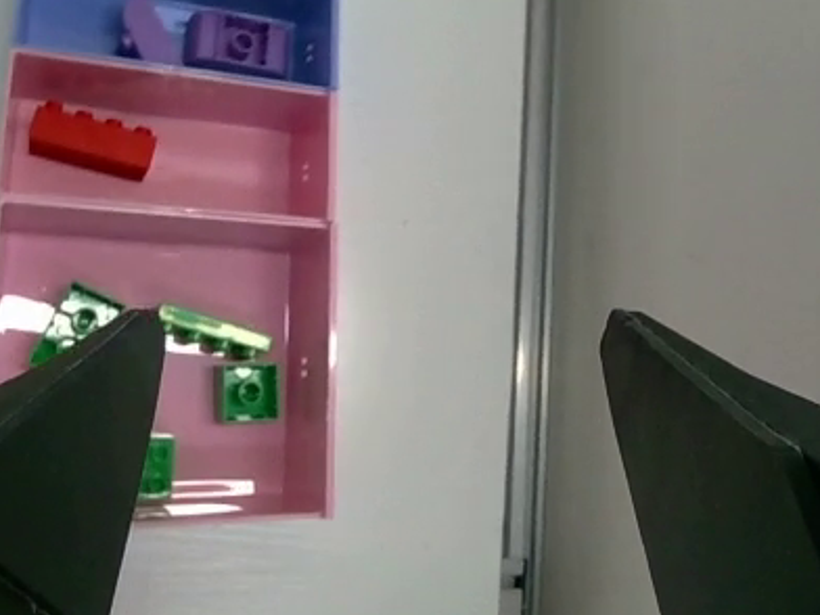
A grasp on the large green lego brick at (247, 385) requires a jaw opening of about 3 centimetres.
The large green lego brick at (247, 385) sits 46 centimetres from the camera.
